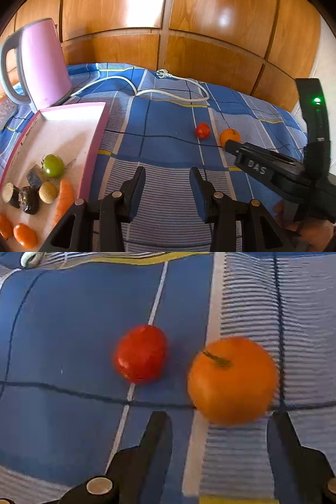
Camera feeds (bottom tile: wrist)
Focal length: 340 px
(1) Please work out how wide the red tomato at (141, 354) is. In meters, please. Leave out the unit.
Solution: 0.027
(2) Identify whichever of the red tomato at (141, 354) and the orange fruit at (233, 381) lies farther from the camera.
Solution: red tomato
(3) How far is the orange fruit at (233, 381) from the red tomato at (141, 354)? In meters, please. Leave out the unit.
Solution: 0.053
